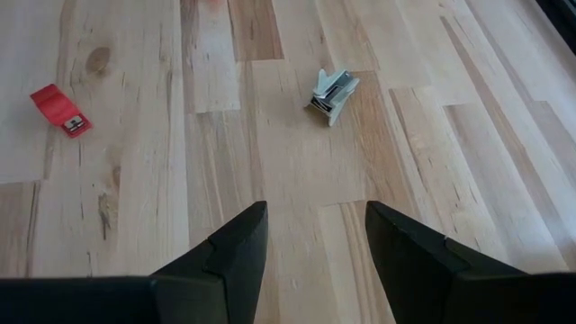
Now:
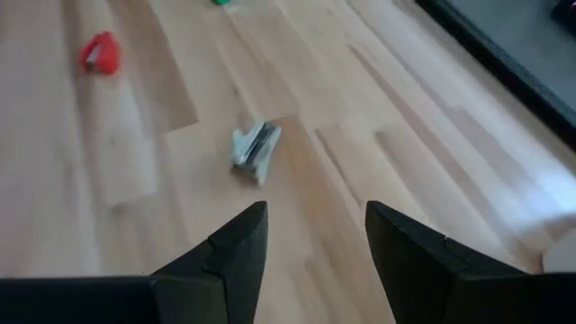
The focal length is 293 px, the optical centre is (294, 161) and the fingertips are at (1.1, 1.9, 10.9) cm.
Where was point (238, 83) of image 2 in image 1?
[325, 30]
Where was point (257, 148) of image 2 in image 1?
[335, 91]
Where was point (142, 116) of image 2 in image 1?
[235, 42]
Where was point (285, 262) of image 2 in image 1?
[339, 198]
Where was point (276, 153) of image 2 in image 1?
[349, 101]
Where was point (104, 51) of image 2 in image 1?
out of view
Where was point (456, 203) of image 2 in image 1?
[514, 192]
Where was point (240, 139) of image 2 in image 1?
[324, 77]
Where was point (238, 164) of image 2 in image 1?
[318, 98]
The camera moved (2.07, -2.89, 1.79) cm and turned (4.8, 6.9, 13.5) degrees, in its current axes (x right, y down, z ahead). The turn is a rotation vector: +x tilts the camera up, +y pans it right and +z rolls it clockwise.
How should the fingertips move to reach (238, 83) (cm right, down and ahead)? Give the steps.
In image 1: (325, 30)
Lens distortion: small
Corrected for the turn = (325, 30) rotated by (-4.8, -6.9, -13.5) degrees = (262, 59)
Parallax in x = 262 - 238 = 24 px
Pixels from centre = 262 - 294 = -32 px
Depth = (focal length · move right - pixels from centre · move ahead) / parallax = (293 · 2.07 - (-32) · 1.79) / 24 = (606.51 - (-57.28)) / 24 = 663.79 / 24 = 27.7 cm
Right of the camera = (x - centre x) · depth / focal length = (238 - 294) · 27.7 / 293 = -5.3 cm
Down from the camera = (y - centre y) · depth / focal length = (83 - 161) · 27.7 / 293 = -7.4 cm
From the fingertips = (right, down, depth) - fingertips = (-5.3, -7.4, 27.7) - (1.1, 1.9, 10.9) = (-6.4, -9.3, 16.8) cm
Between the fingers? no
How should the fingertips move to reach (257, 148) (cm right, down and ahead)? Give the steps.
In image 1: (335, 91)
Lens distortion: small
Corrected for the turn = (335, 91) rotated by (-4.8, -6.9, -13.5) degrees = (285, 113)
Parallax in y = 113 - 148 = -35 px
Pixels from centre = 113 - 161 = -48 px
Depth = (focal length · move down - pixels from centre · move ahead) / parallax = (293 · (-2.89) - (-48) · 1.79) / (-35) = (-846.77 - (-85.92)) / (-35) = -760.85 / (-35) = 21.7 cm
Right of the camera = (x - centre x) · depth / focal length = (257 - 294) · 21.7 / 293 = -2.7 cm
Down from the camera = (y - centre y) · depth / focal length = (148 - 161) · 21.7 / 293 = -1.0 cm
From the fingertips = (right, down, depth) - fingertips = (-2.7, -1.0, 21.7) - (1.1, 1.9, 10.9) = (-3.8, -2.9, 10.8) cm
Between the fingers? no
